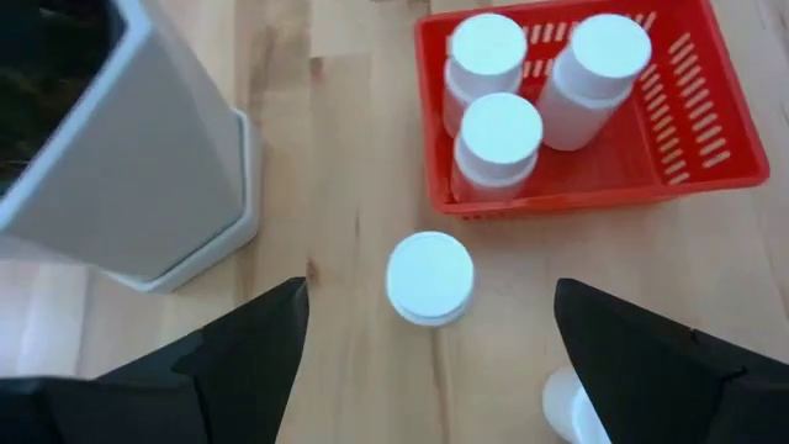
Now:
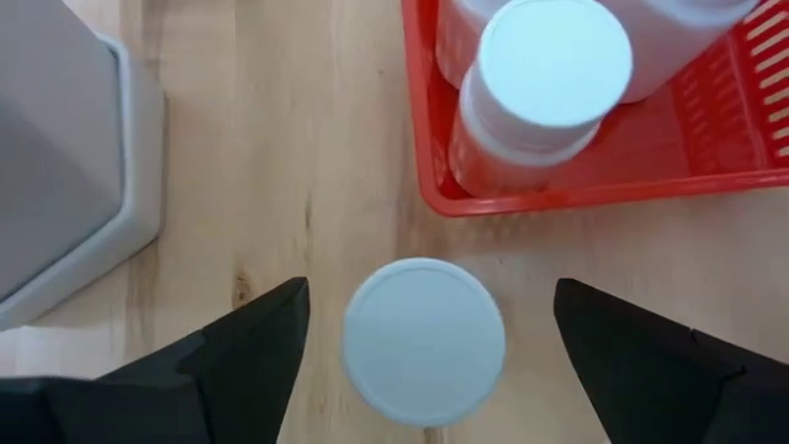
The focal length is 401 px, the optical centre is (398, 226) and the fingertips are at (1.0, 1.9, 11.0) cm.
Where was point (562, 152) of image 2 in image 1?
[512, 178]
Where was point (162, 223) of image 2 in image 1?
[259, 229]
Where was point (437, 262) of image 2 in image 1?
[437, 233]
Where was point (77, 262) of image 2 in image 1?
[210, 249]
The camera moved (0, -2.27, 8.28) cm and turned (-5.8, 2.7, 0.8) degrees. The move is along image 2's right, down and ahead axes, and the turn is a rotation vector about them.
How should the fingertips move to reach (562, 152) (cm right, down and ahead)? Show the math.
Match in image 1: (512, 178)
Lens distortion: small
With the camera's turn undone = (512, 178) rotated by (5.8, -2.7, -0.8) degrees = (493, 136)
Shift in x = 493 - 562 = -69 px
Pixels from centre = 493 - 398 = 95 px
Depth = (focal length * move right - pixels from centre * move ahead) / shift = (401 * 0 - 95 * 8.28) / (-69) = (0 - 786.6) / (-69) = -786.6 / (-69) = 11.4 cm
Right of the camera = (x - centre x) * depth / focal length = (562 - 398) * 11.4 / 401 = 4.7 cm
Down from the camera = (y - centre y) * depth / focal length = (152 - 226) * 11.4 / 401 = -2.1 cm
From the fingertips = (right, down, depth) - fingertips = (4.7, -2.1, 11.4) - (1.0, 1.9, 11.0) = (3.7, -4.0, 0.4) cm
Between the fingers? no
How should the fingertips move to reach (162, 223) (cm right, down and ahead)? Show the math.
Match in image 1: (259, 229)
Lens distortion: small
With the camera's turn undone = (259, 229) rotated by (5.8, -2.7, -0.8) degrees = (237, 190)
Shift in x = 237 - 162 = 75 px
Pixels from centre = 237 - 398 = -161 px
Depth = (focal length * move right - pixels from centre * move ahead) / shift = (401 * 0 - (-161) * 8.28) / 75 = (0 - (-1333.08)) / 75 = 1333.08 / 75 = 17.8 cm
Right of the camera = (x - centre x) * depth / focal length = (162 - 398) * 17.8 / 401 = -10.5 cm
Down from the camera = (y - centre y) * depth / focal length = (223 - 226) * 17.8 / 401 = -0.1 cm
From the fingertips = (right, down, depth) - fingertips = (-10.5, -0.1, 17.8) - (1.0, 1.9, 11.0) = (-11.5, -2.0, 6.8) cm
Between the fingers? no
